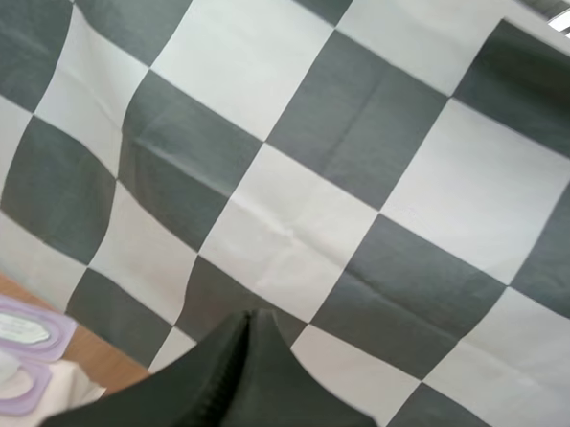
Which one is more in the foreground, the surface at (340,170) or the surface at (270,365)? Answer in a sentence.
Of the surface at (270,365) and the surface at (340,170), the one nearer the lens is the surface at (270,365).

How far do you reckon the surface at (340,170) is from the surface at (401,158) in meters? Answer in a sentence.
The real-world distance between the surface at (340,170) and the surface at (401,158) is approximately 0.062 metres.

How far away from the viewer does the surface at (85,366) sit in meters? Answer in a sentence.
The camera is separated from the surface at (85,366) by 0.393 metres.

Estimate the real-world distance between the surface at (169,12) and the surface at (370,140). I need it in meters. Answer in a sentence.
From the surface at (169,12) to the surface at (370,140) it is 0.248 metres.

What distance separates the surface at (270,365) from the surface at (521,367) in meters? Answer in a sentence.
A string stretched from the surface at (270,365) to the surface at (521,367) would measure 0.428 metres.

